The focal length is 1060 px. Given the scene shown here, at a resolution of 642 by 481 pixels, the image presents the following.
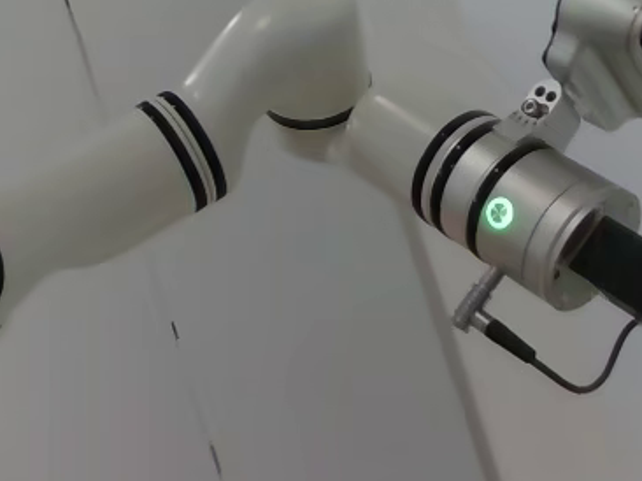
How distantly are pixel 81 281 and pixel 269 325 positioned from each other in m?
0.27

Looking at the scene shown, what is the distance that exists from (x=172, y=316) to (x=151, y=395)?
4.49 inches

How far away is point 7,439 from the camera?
4.822 ft

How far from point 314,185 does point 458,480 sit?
473 mm

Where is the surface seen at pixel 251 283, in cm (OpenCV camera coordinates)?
(-9.9, 6.1, 151.5)

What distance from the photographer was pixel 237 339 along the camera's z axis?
59.32 inches

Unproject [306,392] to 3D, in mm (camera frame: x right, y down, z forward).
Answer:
(-22, 217, 1507)

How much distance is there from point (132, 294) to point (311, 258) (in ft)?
0.84

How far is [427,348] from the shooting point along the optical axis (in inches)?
59.96

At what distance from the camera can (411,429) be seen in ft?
4.96

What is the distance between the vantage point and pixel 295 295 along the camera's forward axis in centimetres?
151.8

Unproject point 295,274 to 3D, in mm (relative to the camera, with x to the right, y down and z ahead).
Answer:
(-37, 49, 1520)

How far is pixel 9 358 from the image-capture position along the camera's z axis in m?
1.48

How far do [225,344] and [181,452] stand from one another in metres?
0.16

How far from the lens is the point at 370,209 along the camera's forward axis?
1.53 m

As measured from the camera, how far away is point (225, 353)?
1.50 meters

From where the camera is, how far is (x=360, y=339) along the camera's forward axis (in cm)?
151.8

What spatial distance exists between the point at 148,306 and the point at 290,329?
202 mm
